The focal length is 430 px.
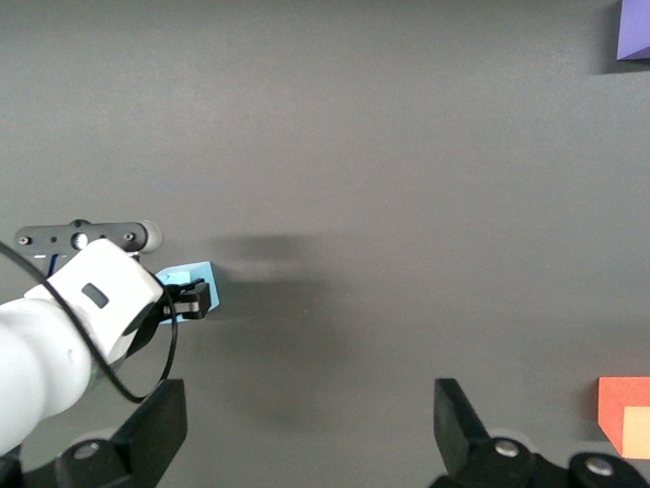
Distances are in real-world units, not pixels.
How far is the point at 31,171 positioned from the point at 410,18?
521 mm

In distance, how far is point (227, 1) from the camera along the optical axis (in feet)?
1.59

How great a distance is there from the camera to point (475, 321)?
0.51 metres

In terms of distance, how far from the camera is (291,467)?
0.59 m

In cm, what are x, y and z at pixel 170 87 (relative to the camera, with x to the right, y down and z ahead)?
(-18.8, -19.1, 51.6)

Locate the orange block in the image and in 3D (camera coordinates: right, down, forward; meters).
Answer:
[637, 416], at (0.329, 0.181, 0.438)

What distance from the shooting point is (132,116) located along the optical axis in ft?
1.74

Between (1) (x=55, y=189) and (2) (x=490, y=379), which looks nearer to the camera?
(2) (x=490, y=379)

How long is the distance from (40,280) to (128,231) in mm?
72

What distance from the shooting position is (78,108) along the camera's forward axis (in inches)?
21.29

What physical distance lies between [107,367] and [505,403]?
0.45 m

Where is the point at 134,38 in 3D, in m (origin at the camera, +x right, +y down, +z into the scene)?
(-0.231, -0.248, 0.512)

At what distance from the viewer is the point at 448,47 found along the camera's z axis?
45.6cm

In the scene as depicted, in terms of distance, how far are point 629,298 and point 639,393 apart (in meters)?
0.10

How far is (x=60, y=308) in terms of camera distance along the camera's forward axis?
10.95 inches

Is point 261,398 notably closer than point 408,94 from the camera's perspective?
No

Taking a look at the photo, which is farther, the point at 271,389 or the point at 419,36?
the point at 271,389

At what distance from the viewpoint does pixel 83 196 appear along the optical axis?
0.56 meters
